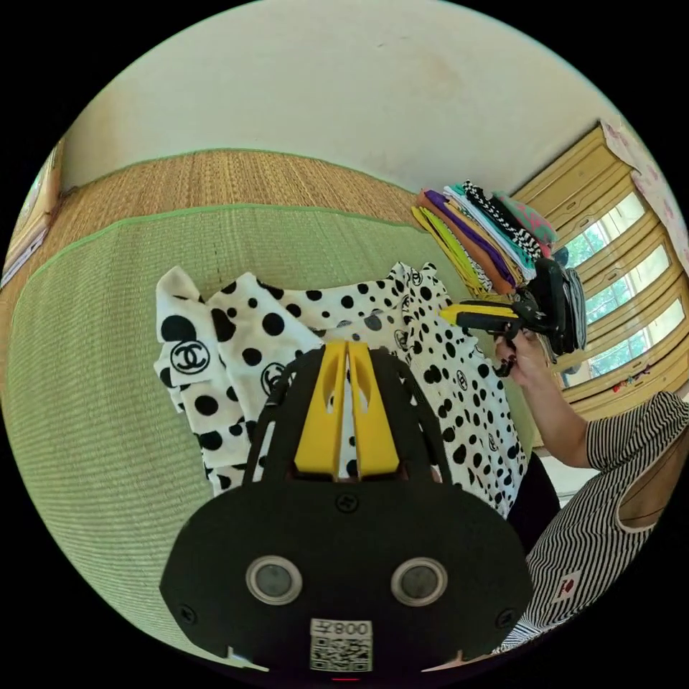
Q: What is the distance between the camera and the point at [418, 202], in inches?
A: It's roughly 19.7 inches from the lens.
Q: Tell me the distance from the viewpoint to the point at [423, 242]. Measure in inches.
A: It's roughly 17.0 inches from the lens.
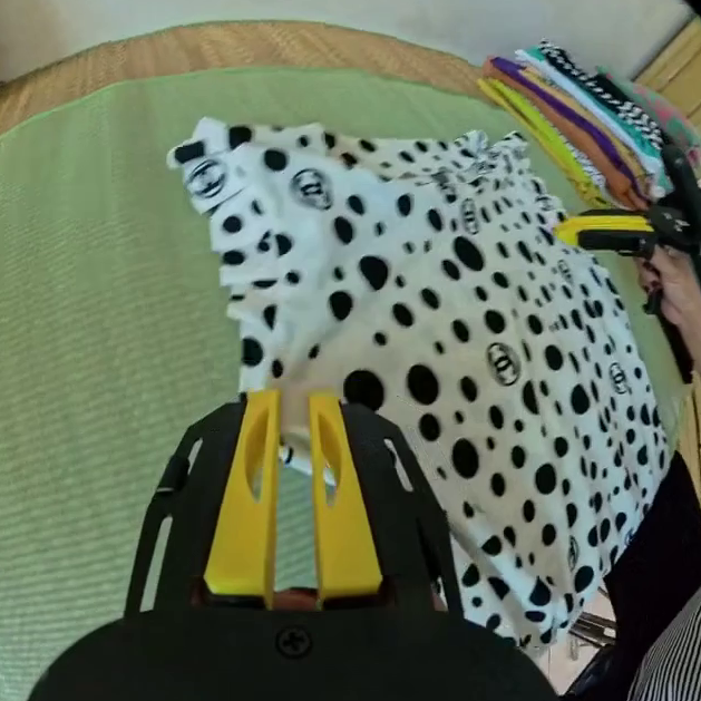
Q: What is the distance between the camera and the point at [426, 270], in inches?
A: It's roughly 9.5 inches from the lens.
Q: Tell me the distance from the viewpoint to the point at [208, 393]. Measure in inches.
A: It's roughly 6.4 inches from the lens.
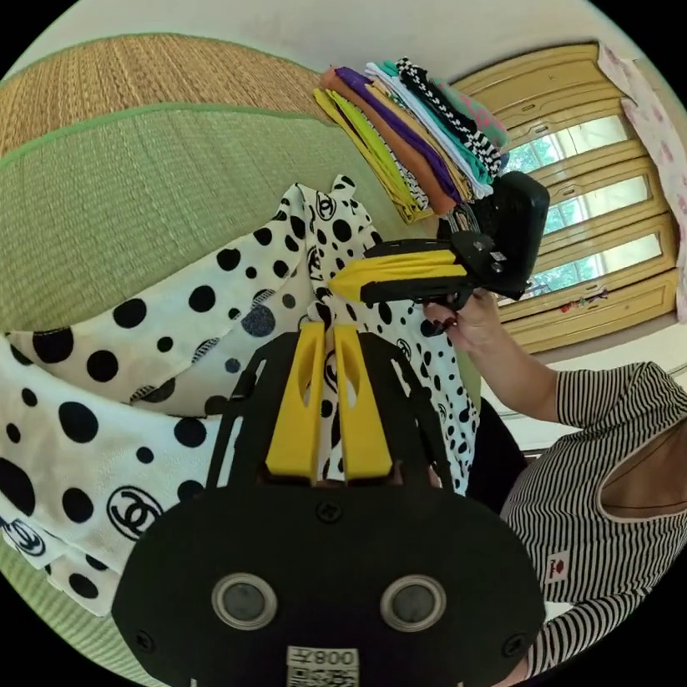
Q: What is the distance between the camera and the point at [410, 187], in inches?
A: It's roughly 15.4 inches from the lens.
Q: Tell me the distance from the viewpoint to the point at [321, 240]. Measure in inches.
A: It's roughly 8.3 inches from the lens.
